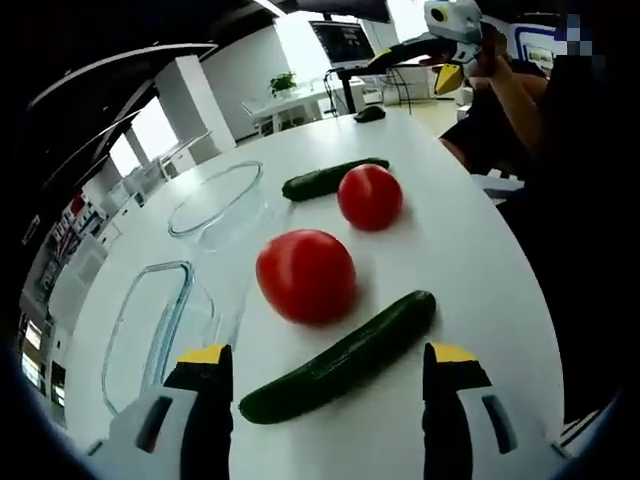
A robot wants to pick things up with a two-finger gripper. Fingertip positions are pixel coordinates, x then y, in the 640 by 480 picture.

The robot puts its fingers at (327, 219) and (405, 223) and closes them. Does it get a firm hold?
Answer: No

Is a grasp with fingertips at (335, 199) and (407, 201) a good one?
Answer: Yes

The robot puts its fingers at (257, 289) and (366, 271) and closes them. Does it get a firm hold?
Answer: Yes

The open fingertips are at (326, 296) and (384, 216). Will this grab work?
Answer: No

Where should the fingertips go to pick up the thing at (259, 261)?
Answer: [[260, 312], [361, 249]]

